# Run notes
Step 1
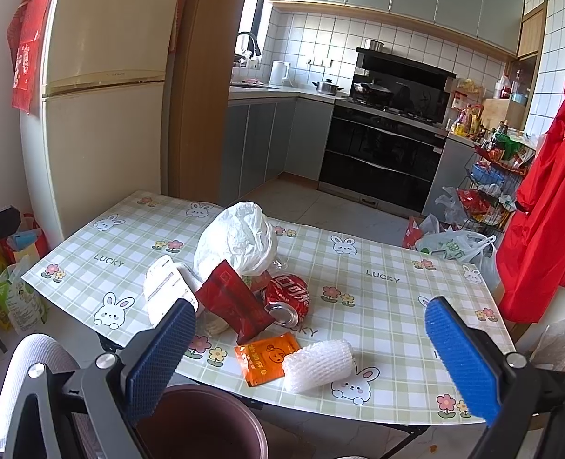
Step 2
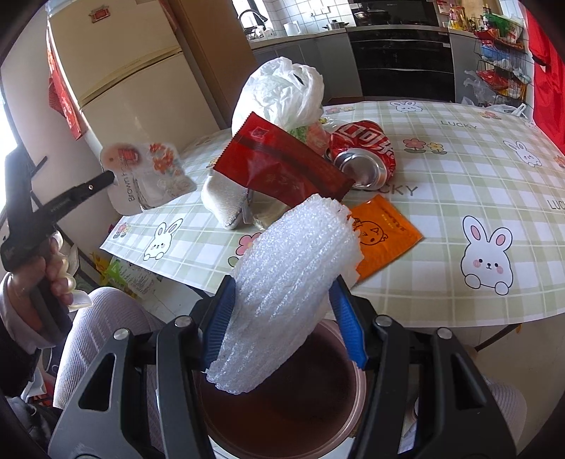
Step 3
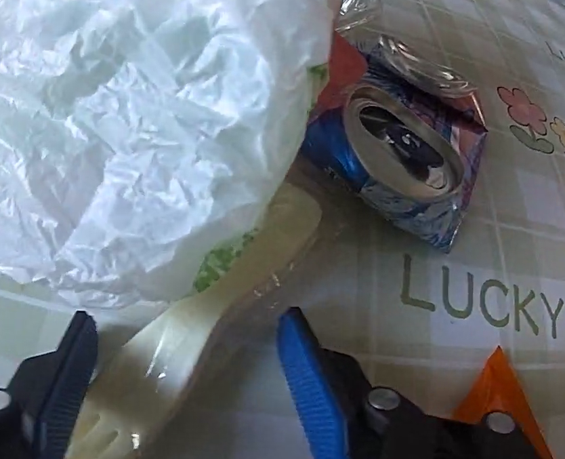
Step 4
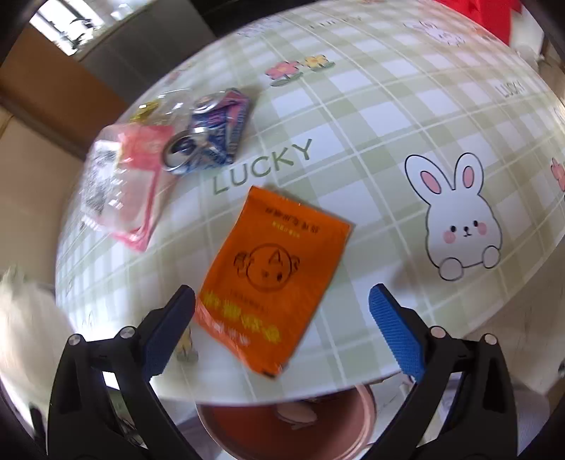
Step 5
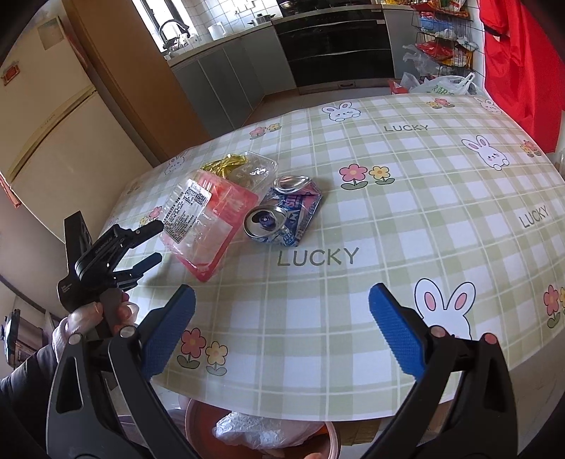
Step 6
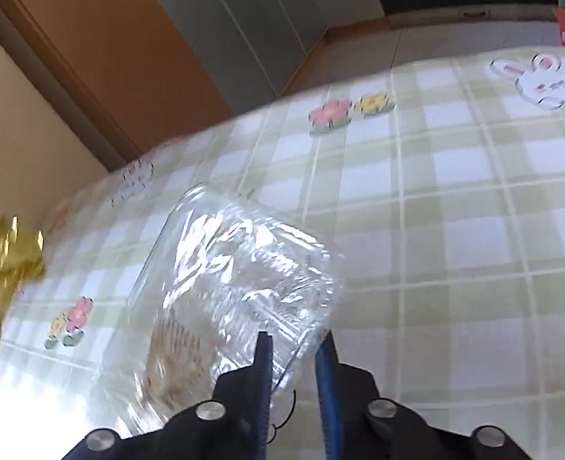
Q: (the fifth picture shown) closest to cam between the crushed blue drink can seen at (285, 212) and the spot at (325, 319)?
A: spot at (325, 319)
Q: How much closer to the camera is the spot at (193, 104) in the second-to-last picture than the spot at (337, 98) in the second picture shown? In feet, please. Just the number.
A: 2.8
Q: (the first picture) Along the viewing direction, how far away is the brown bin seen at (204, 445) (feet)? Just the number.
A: 1.7
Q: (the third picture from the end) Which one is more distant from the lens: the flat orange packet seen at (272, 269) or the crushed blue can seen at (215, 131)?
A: crushed blue can
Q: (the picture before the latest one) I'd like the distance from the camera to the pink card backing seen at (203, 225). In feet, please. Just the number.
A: 0.9
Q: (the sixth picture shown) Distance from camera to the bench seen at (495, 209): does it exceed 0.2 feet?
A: Yep
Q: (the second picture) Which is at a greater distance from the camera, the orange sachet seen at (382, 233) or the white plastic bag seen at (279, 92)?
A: white plastic bag
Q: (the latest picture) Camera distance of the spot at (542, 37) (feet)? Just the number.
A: 3.5
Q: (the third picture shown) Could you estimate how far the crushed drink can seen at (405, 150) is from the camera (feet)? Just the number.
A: 0.5
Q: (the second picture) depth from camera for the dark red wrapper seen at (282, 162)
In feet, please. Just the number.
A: 0.7
